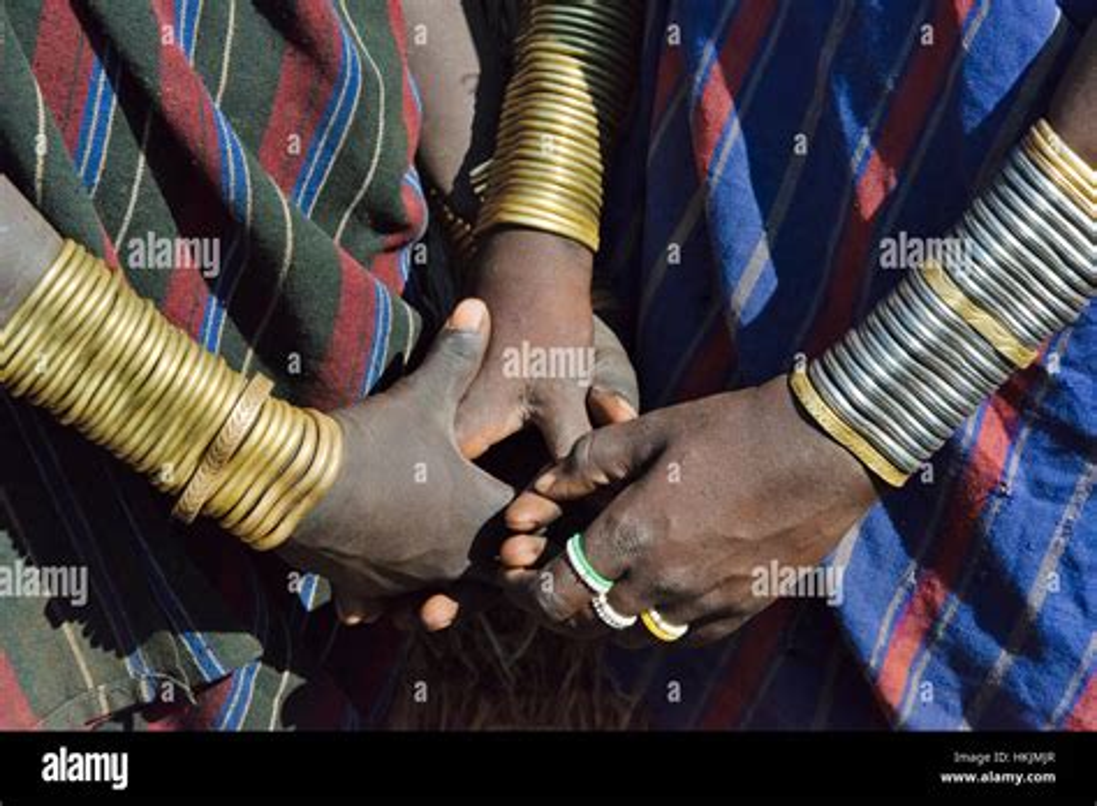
(1) At what distance from the camera does the gold metal bangle at x=223, y=450 appear? Reply in plain English.
Solution: Somewhere near 93.7 cm.
(2) How long is the gold metal bangle at x=223, y=450, measured along its longest visible side? Reply in plain English.
Solution: About 6.9 cm, I think.
(3) Any idea how far the silver metal bangle at x=1044, y=283 is from the gold metal bangle at x=223, y=450? Reply in plain English.
Solution: Looks like 34.8 cm.
